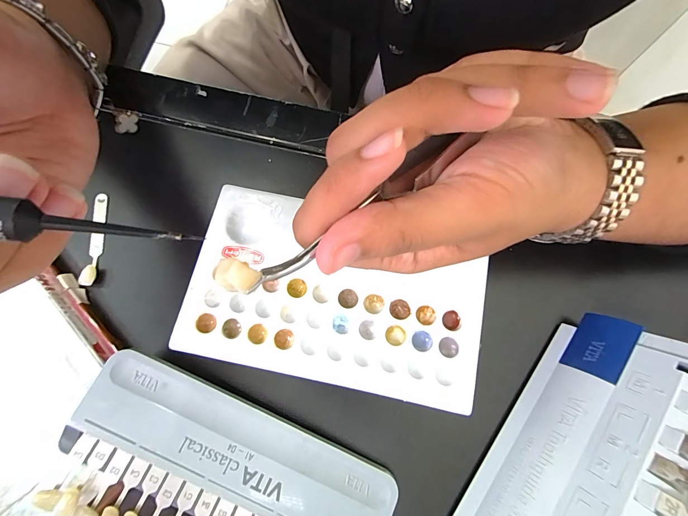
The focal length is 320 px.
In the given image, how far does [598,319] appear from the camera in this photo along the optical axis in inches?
6.27

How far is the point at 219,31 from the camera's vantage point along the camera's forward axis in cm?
35.5

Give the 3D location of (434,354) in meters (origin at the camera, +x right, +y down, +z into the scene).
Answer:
(0.045, 0.048, 0.159)

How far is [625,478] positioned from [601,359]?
48 millimetres

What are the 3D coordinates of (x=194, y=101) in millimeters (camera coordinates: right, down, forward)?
(-97, -102, 207)

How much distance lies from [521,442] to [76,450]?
0.199m

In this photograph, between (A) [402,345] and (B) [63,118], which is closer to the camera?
(B) [63,118]

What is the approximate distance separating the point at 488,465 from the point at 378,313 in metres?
0.087

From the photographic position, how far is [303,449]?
14.7cm

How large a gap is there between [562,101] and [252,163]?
0.234 metres

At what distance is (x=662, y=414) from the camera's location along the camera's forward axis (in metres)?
0.124

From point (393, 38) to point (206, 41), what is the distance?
0.250 metres

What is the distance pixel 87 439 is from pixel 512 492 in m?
0.187

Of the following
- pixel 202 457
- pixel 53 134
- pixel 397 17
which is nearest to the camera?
pixel 53 134

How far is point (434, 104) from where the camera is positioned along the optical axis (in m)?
0.080

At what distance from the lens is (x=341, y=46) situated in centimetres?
29.5

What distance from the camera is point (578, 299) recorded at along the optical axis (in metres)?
0.178

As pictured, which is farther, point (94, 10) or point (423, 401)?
point (94, 10)

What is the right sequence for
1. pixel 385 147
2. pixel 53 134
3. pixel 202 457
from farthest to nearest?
pixel 202 457, pixel 53 134, pixel 385 147

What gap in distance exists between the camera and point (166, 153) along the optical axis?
24.8 cm

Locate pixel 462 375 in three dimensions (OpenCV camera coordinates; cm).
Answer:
(5.8, 5.8, 15.6)

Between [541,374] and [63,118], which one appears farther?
[541,374]

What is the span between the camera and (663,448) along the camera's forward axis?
11.9 centimetres
